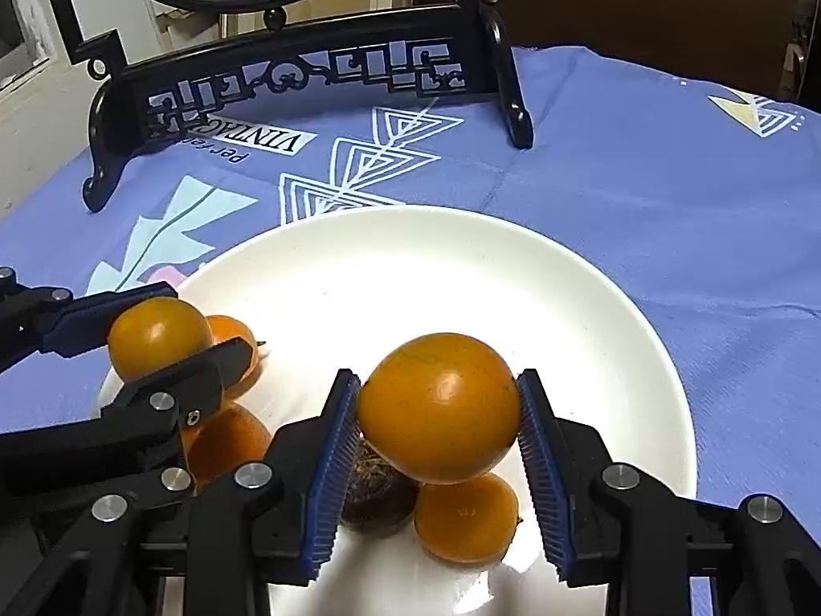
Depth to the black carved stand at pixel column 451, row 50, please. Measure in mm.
393 millimeters

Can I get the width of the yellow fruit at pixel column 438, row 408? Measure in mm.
34 millimeters

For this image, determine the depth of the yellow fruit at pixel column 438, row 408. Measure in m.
0.098 meters

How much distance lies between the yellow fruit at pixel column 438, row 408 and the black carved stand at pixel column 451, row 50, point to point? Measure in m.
0.360 meters

